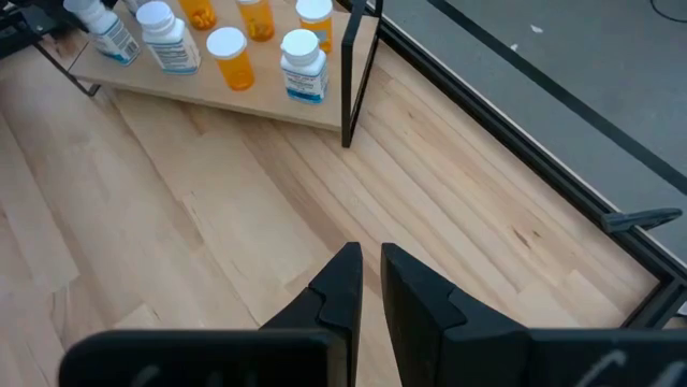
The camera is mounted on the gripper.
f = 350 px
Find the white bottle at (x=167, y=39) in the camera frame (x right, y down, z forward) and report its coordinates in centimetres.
(-20.7, -18.7, 41.7)
